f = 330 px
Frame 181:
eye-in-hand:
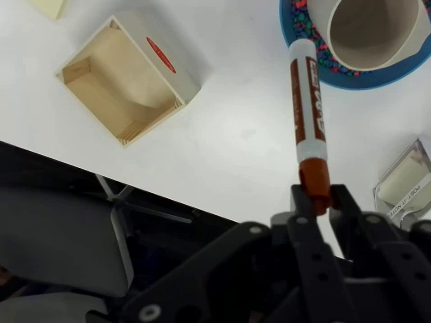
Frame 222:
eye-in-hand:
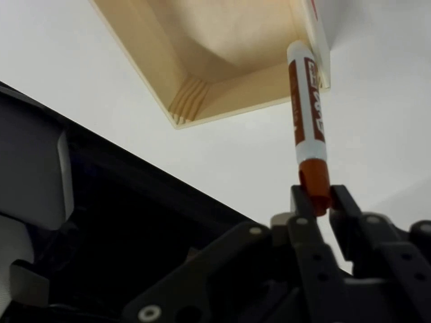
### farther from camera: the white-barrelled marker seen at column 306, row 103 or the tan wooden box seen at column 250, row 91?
the tan wooden box

